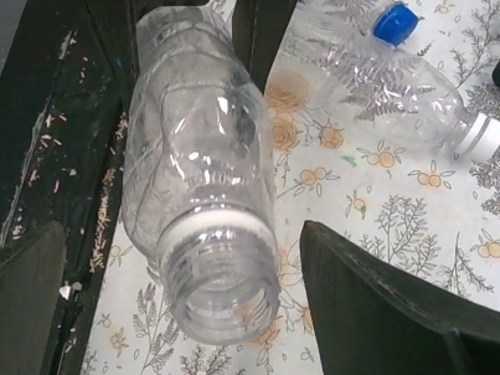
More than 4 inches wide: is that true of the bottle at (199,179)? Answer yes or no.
No.
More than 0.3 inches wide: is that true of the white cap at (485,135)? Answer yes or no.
Yes.
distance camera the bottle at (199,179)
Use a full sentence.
The bottle at (199,179) is at a depth of 0.132 metres.
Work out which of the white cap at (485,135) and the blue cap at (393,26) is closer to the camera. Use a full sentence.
Of the white cap at (485,135) and the blue cap at (393,26), the camera is closer to the white cap.
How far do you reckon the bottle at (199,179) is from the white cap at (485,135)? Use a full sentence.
The straight-line distance between the bottle at (199,179) and the white cap at (485,135) is 0.270 metres.
